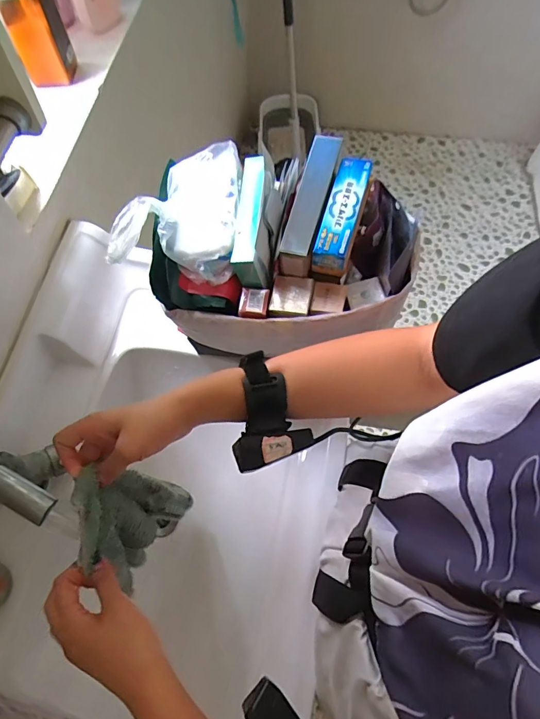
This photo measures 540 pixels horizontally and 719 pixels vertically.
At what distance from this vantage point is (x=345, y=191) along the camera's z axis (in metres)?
0.429

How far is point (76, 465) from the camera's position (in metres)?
0.339

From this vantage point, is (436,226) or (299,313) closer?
(299,313)

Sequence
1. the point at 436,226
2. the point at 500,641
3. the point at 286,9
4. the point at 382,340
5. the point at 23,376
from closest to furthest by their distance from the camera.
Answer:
the point at 500,641 < the point at 382,340 < the point at 23,376 < the point at 286,9 < the point at 436,226

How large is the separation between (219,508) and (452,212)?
66.81 inches

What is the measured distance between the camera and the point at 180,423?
0.344 metres

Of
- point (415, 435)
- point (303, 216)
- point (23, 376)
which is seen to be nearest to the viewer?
point (415, 435)

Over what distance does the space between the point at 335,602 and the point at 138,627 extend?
170 mm

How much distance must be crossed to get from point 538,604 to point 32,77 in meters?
0.880

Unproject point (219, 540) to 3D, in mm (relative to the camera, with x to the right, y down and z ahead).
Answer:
(-84, 286, 618)

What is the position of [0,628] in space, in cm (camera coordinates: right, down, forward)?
(-33.9, 34.0, 44.8)

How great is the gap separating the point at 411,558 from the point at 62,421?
0.520 m

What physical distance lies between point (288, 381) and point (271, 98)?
1768 millimetres

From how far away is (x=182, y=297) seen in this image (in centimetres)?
44.4

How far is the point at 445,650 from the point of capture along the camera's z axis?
0.743ft

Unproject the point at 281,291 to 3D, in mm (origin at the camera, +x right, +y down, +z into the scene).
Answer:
(7, -70, 453)

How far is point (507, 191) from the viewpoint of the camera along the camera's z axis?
1.955 m

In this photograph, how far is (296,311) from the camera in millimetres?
441

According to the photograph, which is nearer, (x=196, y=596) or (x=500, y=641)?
(x=500, y=641)

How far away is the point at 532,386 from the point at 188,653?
545 millimetres

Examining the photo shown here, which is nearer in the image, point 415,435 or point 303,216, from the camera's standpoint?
point 415,435

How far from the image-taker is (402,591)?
0.273 metres

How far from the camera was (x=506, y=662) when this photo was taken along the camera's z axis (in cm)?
19.4
